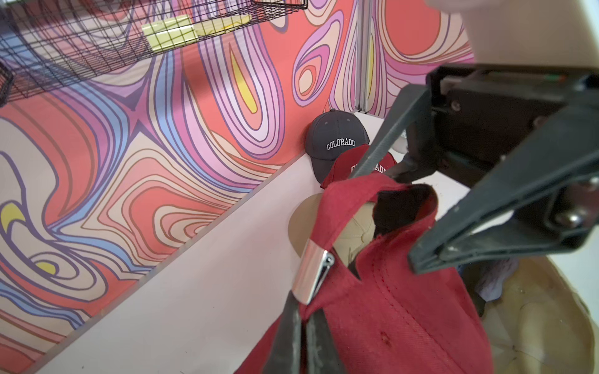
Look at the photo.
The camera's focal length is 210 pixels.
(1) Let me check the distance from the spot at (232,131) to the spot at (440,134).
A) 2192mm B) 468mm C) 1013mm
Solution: B) 468mm
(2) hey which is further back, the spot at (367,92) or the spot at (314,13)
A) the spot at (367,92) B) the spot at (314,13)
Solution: A) the spot at (367,92)
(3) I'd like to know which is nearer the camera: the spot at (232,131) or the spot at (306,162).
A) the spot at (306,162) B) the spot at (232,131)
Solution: B) the spot at (232,131)
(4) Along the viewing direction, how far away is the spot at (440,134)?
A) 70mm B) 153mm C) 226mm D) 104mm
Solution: B) 153mm
